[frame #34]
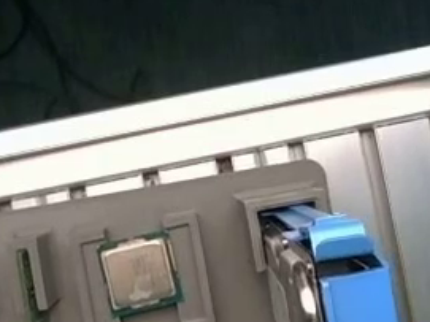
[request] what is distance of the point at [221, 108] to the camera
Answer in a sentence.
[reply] In this image, the depth of the point at [221, 108] is roughly 342 mm.
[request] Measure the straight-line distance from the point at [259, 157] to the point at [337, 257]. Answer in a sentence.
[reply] The point at [337, 257] lies at a distance from the point at [259, 157] of about 158 mm.
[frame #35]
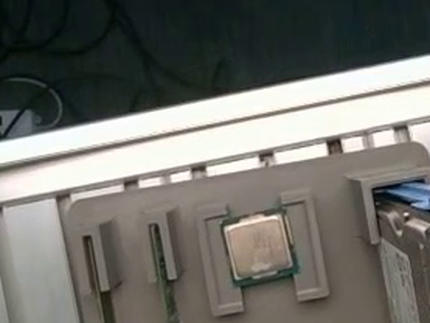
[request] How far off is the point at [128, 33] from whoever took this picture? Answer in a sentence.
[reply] The point at [128, 33] lies at roughly 1210 mm from the camera.
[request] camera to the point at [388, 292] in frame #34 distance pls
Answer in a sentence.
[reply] From the lens, the point at [388, 292] in frame #34 is about 180 mm away.
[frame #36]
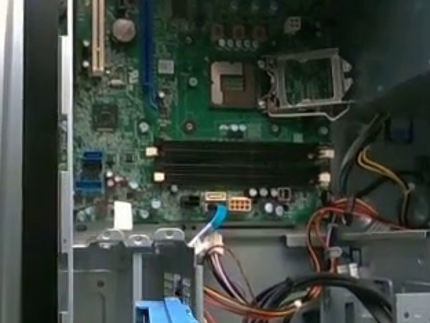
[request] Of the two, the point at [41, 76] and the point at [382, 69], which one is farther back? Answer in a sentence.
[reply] Out of the point at [41, 76] and the point at [382, 69], the one further from the camera is the point at [382, 69].
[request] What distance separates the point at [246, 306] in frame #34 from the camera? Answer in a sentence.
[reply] The distance between the lens and the point at [246, 306] in frame #34 is 329 mm.
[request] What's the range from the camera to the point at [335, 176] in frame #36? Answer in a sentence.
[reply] The point at [335, 176] in frame #36 lies at roughly 505 mm from the camera.
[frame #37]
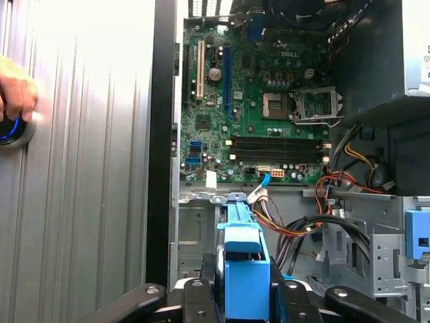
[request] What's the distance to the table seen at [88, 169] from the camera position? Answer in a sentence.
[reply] The estimated depth of the table seen at [88, 169] from the camera is 398 mm.
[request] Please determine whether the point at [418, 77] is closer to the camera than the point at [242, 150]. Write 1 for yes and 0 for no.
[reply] 1
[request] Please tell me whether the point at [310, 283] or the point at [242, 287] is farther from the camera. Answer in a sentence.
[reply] Between the point at [310, 283] and the point at [242, 287], the more distant from the lens is the point at [310, 283].
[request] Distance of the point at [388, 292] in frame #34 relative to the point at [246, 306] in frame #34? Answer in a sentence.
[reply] The actual distance between the point at [246, 306] in frame #34 and the point at [388, 292] in frame #34 is close to 157 mm.
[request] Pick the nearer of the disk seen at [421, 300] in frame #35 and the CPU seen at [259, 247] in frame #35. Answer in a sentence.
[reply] Looking at the disk seen at [421, 300] in frame #35 and the CPU seen at [259, 247] in frame #35, the camera sits closer to the disk.
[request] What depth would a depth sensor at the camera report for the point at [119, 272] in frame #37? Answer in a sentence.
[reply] In camera coordinates, the point at [119, 272] in frame #37 has a depth of 393 mm.
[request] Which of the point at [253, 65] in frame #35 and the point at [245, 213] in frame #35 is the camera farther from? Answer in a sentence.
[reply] Checking the point at [253, 65] in frame #35 against the point at [245, 213] in frame #35, the farther from the camera turns out to be the point at [253, 65] in frame #35.
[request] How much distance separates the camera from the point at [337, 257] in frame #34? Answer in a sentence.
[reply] The point at [337, 257] in frame #34 lies at roughly 186 mm from the camera.
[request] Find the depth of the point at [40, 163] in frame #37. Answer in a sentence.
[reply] The point at [40, 163] in frame #37 appears at a camera distance of 390 mm.
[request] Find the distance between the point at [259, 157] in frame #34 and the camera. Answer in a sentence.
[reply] The camera sees the point at [259, 157] in frame #34 at a depth of 341 mm.
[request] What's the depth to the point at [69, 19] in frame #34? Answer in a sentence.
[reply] The photo places the point at [69, 19] in frame #34 at a depth of 1172 mm.
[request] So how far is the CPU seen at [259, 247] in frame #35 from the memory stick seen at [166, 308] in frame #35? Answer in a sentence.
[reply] Taking depth into account, the CPU seen at [259, 247] in frame #35 and the memory stick seen at [166, 308] in frame #35 are 58 mm apart.
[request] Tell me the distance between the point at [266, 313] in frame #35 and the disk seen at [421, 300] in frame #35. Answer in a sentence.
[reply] The vector from the point at [266, 313] in frame #35 to the disk seen at [421, 300] in frame #35 has a length of 128 mm.
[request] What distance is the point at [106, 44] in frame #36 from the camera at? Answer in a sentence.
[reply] The camera depth at the point at [106, 44] in frame #36 is 460 mm.
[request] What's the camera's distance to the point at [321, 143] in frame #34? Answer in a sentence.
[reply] Measured from the camera, the point at [321, 143] in frame #34 is 341 mm away.
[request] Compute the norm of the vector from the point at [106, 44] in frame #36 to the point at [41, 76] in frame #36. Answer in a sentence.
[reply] The distance from the point at [106, 44] in frame #36 to the point at [41, 76] in frame #36 is 178 mm.
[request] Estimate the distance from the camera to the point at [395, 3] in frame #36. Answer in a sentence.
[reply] The range from the camera to the point at [395, 3] in frame #36 is 425 mm.
